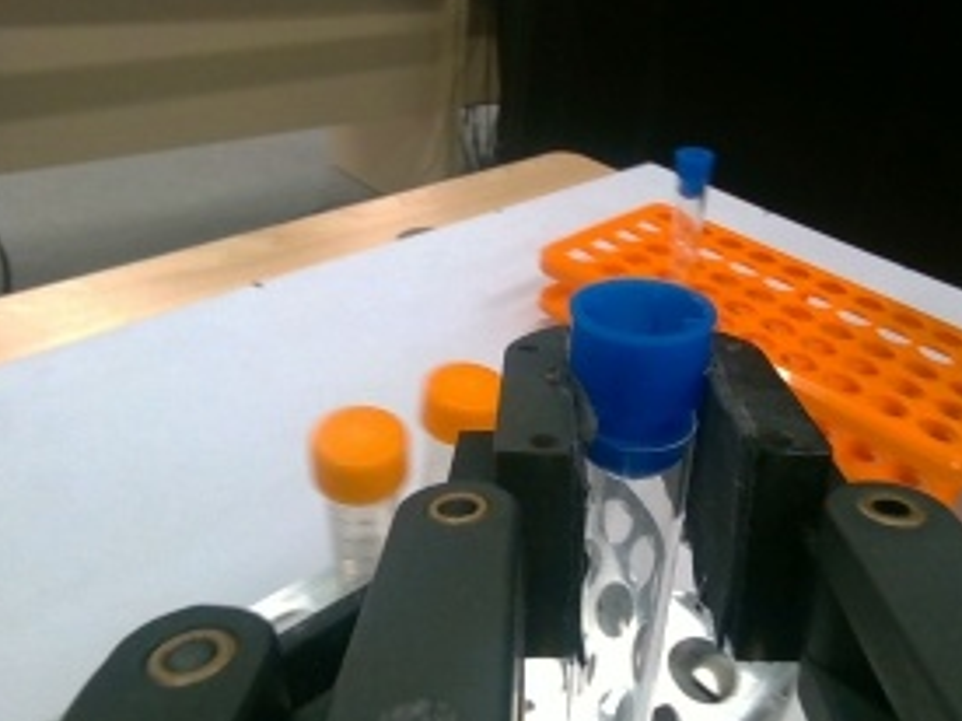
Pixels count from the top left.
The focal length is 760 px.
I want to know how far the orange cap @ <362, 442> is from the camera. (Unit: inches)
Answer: approx. 6 in
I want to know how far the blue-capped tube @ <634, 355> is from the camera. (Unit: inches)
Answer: approx. 4 in
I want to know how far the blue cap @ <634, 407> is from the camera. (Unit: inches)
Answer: approx. 4 in
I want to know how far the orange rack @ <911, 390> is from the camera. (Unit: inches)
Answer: approx. 14 in
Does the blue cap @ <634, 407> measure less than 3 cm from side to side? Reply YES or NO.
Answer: YES
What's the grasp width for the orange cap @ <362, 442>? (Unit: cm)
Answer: approx. 2 cm
